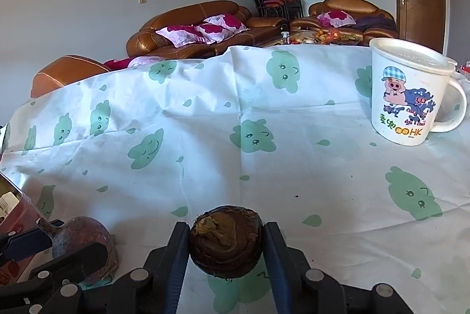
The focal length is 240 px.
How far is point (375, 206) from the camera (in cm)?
15.8
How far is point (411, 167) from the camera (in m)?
0.179
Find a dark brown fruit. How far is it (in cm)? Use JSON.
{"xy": [224, 239], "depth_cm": 10.6}
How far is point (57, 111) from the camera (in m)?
0.361
